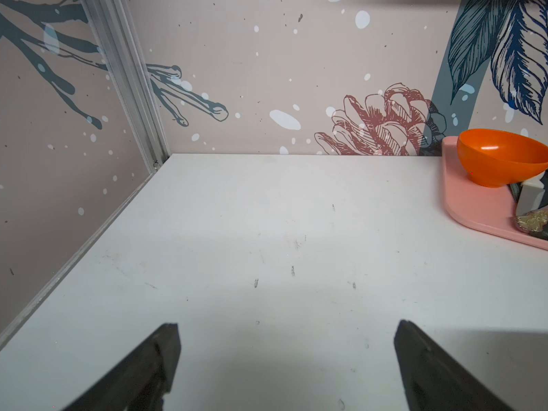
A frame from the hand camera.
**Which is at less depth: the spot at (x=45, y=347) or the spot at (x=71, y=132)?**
the spot at (x=45, y=347)

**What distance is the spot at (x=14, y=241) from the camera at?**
278 mm

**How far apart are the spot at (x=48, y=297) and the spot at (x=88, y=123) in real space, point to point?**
242 mm

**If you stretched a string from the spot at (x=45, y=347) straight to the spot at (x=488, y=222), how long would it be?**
478 mm

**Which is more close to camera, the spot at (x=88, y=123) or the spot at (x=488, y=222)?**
the spot at (x=488, y=222)

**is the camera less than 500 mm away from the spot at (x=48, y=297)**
yep

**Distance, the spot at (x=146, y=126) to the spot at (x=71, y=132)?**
135 mm

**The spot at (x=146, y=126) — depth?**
458 mm

